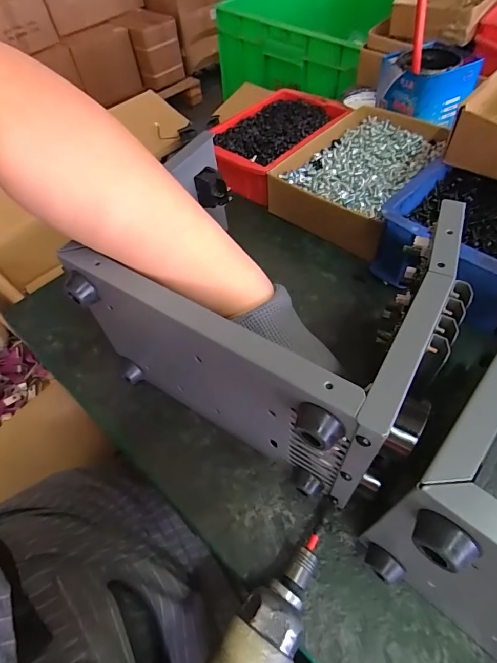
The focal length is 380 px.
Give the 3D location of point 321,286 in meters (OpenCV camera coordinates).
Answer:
(0.080, -0.050, 0.418)

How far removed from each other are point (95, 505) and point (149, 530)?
6.4 centimetres

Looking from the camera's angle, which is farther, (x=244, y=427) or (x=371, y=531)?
(x=244, y=427)

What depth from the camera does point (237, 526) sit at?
0.931 feet

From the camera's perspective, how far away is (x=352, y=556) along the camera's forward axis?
0.269m

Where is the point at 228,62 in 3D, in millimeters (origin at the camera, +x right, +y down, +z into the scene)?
(-51, -702, 988)

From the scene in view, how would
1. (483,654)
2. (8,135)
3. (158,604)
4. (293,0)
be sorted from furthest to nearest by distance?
(293,0) > (158,604) > (483,654) > (8,135)

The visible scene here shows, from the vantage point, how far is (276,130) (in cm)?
50.6

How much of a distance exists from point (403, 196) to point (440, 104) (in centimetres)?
24.2

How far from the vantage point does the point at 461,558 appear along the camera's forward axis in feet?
0.488

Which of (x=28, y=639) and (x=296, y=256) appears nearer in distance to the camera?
(x=28, y=639)

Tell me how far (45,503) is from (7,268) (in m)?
0.508

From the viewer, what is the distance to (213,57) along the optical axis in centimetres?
238.4

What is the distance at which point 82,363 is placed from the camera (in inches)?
14.97

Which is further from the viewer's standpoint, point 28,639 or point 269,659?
point 28,639

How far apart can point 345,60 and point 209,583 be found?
970 millimetres

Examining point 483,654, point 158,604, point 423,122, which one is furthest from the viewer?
point 423,122

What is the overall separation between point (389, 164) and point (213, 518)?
468 mm

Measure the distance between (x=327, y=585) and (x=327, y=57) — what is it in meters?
0.955

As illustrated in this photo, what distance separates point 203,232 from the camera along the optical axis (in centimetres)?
22.8

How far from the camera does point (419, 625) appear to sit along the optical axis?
0.804 feet

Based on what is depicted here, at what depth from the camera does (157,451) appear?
331mm

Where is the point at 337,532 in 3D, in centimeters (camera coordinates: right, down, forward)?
(6.5, 14.7, 27.7)
